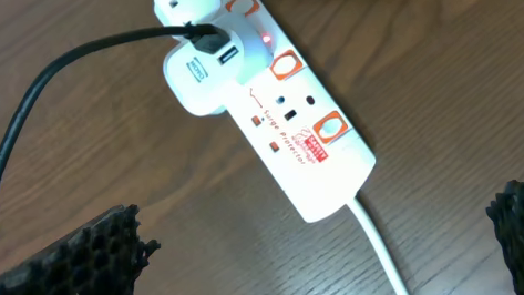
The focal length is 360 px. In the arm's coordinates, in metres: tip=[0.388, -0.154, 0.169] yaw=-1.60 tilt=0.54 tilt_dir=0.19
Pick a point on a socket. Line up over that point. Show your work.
Socket: pixel (274, 109)
Where the gripper would land: (333, 169)
Gap right in the image: about -0.041 m
Gap up in the image: about 0.042 m
Image right, in the arm's axes = (cos(yaw), sin(yaw)) = (cos(-1.60), sin(-1.60)) = (-0.029, -1.000)
Image up, in the arm's axes = (-sin(yaw), cos(yaw)) = (1.000, -0.029)
Move = gap right * image right + gap up * image up = -0.041 * (-0.029, -1.000) + 0.042 * (1.000, -0.029) = (0.043, 0.040) m
Goal = tip + move = (0.388, -0.154) + (0.043, 0.040) = (0.431, -0.114) m
Length of the move = sqrt(0.043^2 + 0.040^2) = 0.059 m
Lined up before moving (within 0.02 m)? 0.059 >= 0.02, so no
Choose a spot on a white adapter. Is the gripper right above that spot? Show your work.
White adapter: pixel (202, 64)
Where the gripper would land: (333, 169)
Gap right in the image: about -0.081 m
Gap up in the image: about 0.068 m
Image right, in the arm's axes = (cos(yaw), sin(yaw)) = (cos(-1.60), sin(-1.60)) = (-0.029, -1.000)
Image up, in the arm's axes = (-sin(yaw), cos(yaw)) = (1.000, -0.029)
Move = gap right * image right + gap up * image up = -0.081 * (-0.029, -1.000) + 0.068 * (1.000, -0.029) = (0.070, 0.079) m
Goal = tip + move = (0.388, -0.154) + (0.070, 0.079) = (0.458, -0.075) m
Length of the move = sqrt(0.070^2 + 0.079^2) = 0.106 m
Lined up (within 0.02 m)? 0.106 >= 0.02, so no
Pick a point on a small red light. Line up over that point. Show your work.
Small red light: pixel (267, 39)
Where the gripper would land: (333, 169)
Gap right in the image: about -0.046 m
Gap up in the image: about 0.091 m
Image right, in the arm's axes = (cos(yaw), sin(yaw)) = (cos(-1.60), sin(-1.60)) = (-0.029, -1.000)
Image up, in the arm's axes = (-sin(yaw), cos(yaw)) = (1.000, -0.029)
Move = gap right * image right + gap up * image up = -0.046 * (-0.029, -1.000) + 0.091 * (1.000, -0.029) = (0.092, 0.043) m
Goal = tip + move = (0.388, -0.154) + (0.092, 0.043) = (0.480, -0.111) m
Length of the move = sqrt(0.092^2 + 0.043^2) = 0.102 m
Lined up before moving (within 0.02 m)? 0.102 >= 0.02, so no
